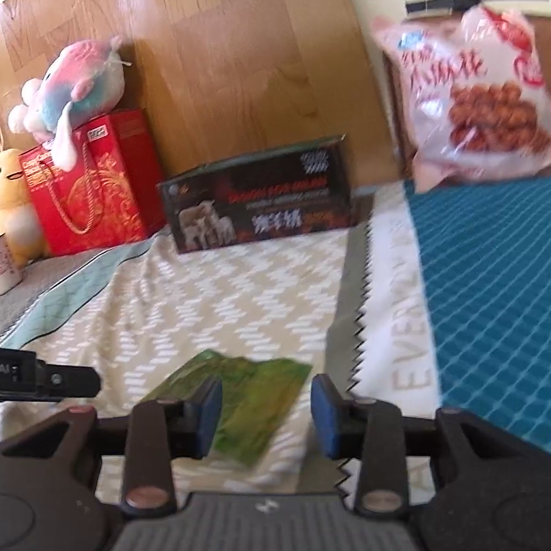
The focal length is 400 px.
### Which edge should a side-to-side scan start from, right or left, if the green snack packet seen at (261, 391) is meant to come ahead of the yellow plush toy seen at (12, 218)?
right

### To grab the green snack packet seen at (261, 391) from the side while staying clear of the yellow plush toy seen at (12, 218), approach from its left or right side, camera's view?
right

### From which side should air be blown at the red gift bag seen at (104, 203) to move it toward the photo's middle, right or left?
left

